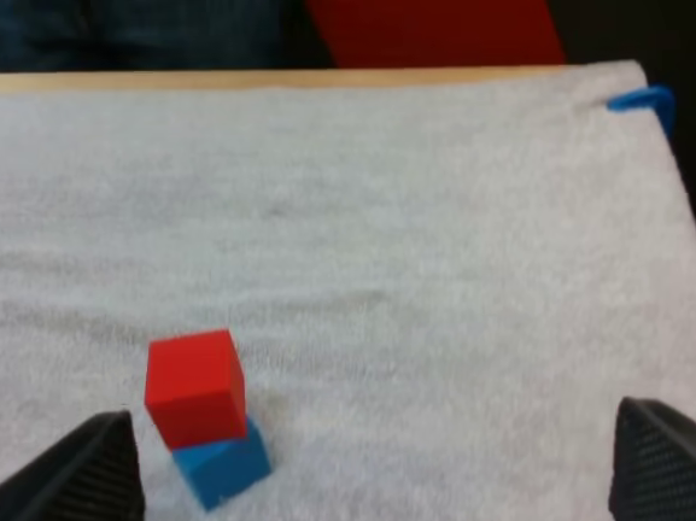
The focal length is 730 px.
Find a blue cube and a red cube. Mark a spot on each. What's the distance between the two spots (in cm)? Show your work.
Blue cube: at (218, 469), depth ≈ 34.9 cm
Red cube: at (194, 391), depth ≈ 32.3 cm
Offset across the image ≈ 4.1 cm
Depth offset = 34.9 − 32.3 = 2.6 cm
Straight-line distance = √(offset across the image² + depth offset²) = √(4.1² + 2.6²) = 4.9 cm
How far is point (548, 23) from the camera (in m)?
0.90
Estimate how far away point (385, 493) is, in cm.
35.8
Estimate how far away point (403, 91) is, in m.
0.65
